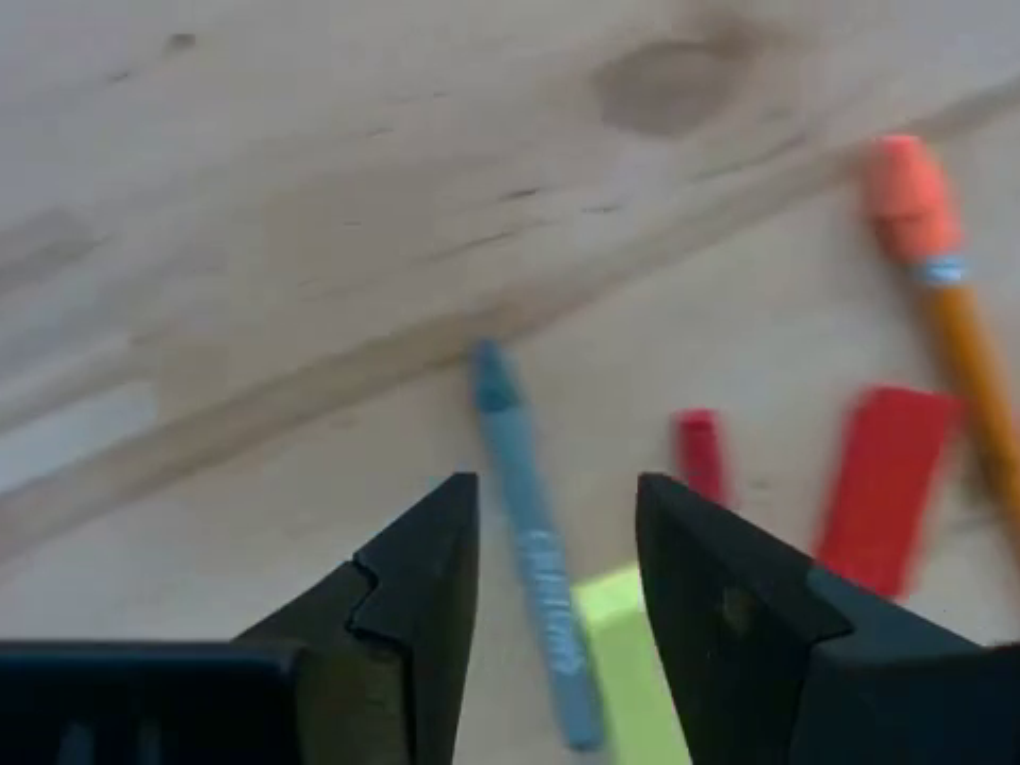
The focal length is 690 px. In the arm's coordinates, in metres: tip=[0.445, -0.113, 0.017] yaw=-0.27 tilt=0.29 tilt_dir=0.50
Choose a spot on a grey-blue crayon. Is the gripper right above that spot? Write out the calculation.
Grey-blue crayon: pixel (534, 540)
Spot straight below the gripper: (531, 468)
Offset right in the picture: about 0.001 m
Offset up in the picture: about -0.015 m
Picture right, in the arm's axes = (cos(yaw), sin(yaw)) = (cos(-0.27), sin(-0.27)) = (0.964, -0.267)
Picture up, in the arm's axes = (-sin(yaw), cos(yaw)) = (0.267, 0.964)
Move = offset right * picture right + offset up * picture up = 0.001 * (0.964, -0.267) + (-0.015) * (0.267, 0.964) = (-0.003, -0.015) m
New position = tip + move = (0.445, -0.113) + (-0.003, -0.015) = (0.442, -0.128) m
Length of the move = sqrt((-0.003)^2 + (-0.015)^2) = 0.015 m
Lined up (within 0.02 m)? 0.015 < 0.02, so yes
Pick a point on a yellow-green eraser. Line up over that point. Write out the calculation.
Yellow-green eraser: pixel (623, 659)
Spot straight below the gripper: (531, 468)
Offset right in the picture: about 0.020 m
Offset up in the picture: about -0.043 m
Picture right, in the arm's axes = (cos(yaw), sin(yaw)) = (cos(-0.27), sin(-0.27)) = (0.964, -0.267)
Picture up, in the arm's axes = (-sin(yaw), cos(yaw)) = (0.267, 0.964)
Move = offset right * picture right + offset up * picture up = 0.020 * (0.964, -0.267) + (-0.043) * (0.267, 0.964) = (0.008, -0.047) m
New position = tip + move = (0.445, -0.113) + (0.008, -0.047) = (0.453, -0.160) m
Length of the move = sqrt(0.008^2 + (-0.047)^2) = 0.048 m
Lined up before moving (within 0.02 m)? 0.048 >= 0.02, so no
